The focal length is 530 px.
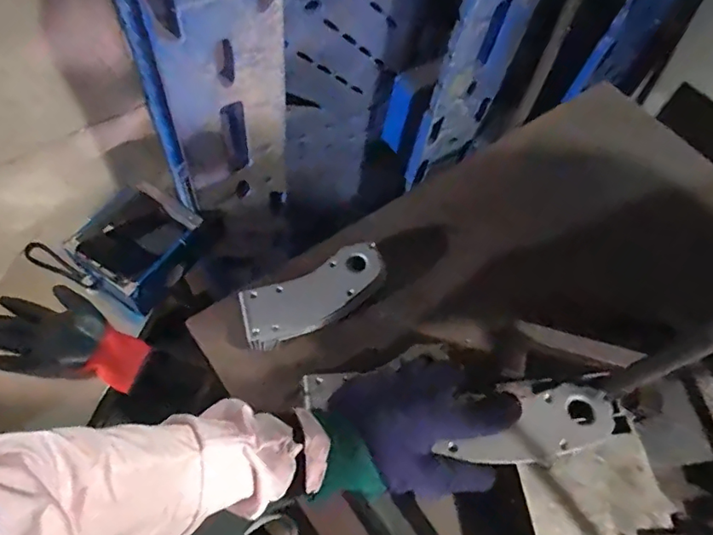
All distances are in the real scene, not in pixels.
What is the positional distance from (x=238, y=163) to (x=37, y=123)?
28.4 centimetres

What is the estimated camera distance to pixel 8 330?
2.266 ft

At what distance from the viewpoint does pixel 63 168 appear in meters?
0.776

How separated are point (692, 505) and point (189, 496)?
47.9cm

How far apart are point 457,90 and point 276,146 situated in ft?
1.063

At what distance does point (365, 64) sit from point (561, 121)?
1.076 feet

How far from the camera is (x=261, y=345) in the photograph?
0.593 meters

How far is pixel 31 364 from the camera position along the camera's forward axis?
0.678 metres

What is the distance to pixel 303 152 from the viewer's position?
102.4cm

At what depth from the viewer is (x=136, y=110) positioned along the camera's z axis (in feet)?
2.522

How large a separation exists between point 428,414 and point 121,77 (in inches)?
24.79

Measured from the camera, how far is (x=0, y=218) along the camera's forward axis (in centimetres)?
76.2

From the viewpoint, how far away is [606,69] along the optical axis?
3.681ft

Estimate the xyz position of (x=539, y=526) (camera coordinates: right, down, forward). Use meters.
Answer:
(0.147, 0.210, 0.438)

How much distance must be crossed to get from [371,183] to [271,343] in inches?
24.58

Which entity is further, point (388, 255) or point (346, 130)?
point (346, 130)

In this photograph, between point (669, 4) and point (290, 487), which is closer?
point (290, 487)

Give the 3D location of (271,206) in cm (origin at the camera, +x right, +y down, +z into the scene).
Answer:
(-13.4, -9.5, 82.1)

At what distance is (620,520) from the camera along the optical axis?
1.487ft

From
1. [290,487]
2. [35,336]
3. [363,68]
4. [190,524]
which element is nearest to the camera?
[190,524]

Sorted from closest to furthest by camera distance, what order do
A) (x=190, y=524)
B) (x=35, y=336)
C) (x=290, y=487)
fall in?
(x=190, y=524) < (x=290, y=487) < (x=35, y=336)

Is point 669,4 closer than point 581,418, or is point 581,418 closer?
point 581,418

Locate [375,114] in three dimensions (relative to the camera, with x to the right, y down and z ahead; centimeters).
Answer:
(3.4, -28.8, 100.0)
